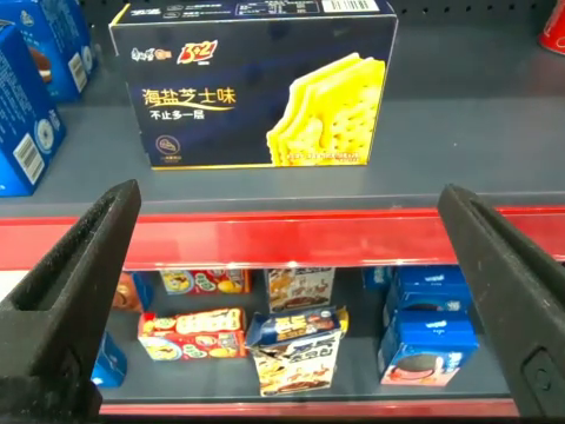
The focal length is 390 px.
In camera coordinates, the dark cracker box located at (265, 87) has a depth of 0.24 m.
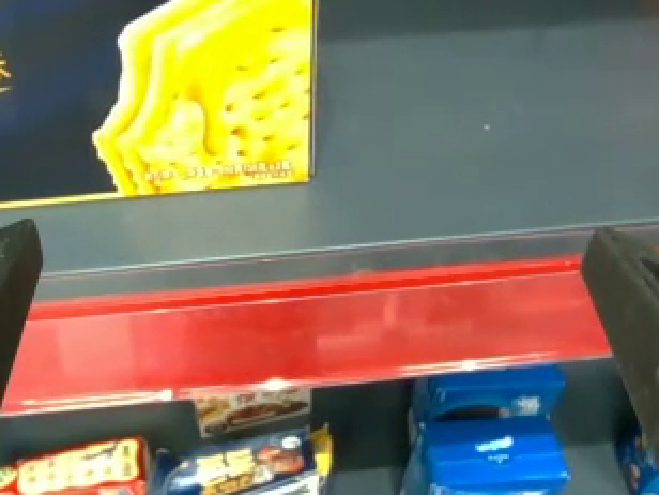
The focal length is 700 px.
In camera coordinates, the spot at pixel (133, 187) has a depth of 0.24 m.
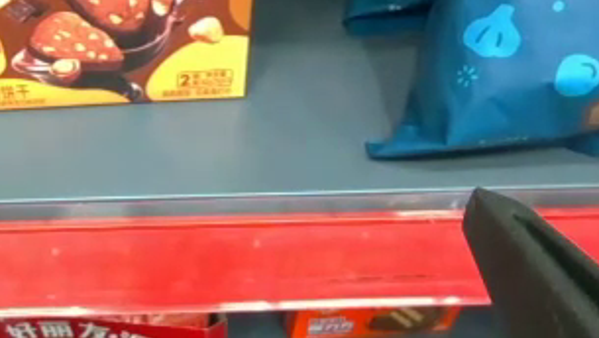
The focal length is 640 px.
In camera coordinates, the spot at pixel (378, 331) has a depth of 0.67 m.
